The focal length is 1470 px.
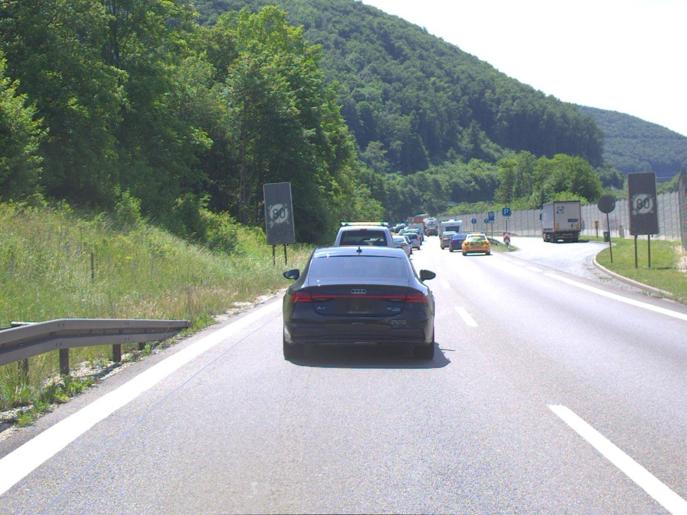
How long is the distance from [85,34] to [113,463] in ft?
148

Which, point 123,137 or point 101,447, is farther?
point 123,137

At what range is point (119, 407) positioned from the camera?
43.2 feet

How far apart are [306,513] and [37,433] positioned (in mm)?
3915

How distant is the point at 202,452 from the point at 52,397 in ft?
11.9

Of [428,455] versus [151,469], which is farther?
[428,455]

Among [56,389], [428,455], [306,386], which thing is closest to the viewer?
[428,455]

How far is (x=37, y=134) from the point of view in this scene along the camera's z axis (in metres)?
44.3

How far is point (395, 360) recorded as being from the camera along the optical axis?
18107 millimetres

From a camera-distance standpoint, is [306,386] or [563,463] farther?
[306,386]

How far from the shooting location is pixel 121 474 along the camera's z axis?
948cm

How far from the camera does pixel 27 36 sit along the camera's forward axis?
5191 cm

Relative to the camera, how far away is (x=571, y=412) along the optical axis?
42.9 feet

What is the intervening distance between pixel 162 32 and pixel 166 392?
48.0 meters

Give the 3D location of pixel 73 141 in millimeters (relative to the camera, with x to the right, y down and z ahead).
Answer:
(-9596, -4105, 52192)

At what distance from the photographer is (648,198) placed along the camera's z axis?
5377cm

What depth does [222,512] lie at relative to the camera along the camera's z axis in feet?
27.1

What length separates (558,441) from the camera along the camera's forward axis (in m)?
11.1

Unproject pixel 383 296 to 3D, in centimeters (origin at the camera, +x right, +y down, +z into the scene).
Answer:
(46, 45, 1709)

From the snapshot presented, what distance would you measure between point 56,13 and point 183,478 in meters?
47.6

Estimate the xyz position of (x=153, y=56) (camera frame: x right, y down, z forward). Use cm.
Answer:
(-802, -847, 6211)

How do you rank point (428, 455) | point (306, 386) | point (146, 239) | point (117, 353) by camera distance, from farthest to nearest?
point (146, 239)
point (117, 353)
point (306, 386)
point (428, 455)

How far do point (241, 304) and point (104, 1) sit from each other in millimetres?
24589
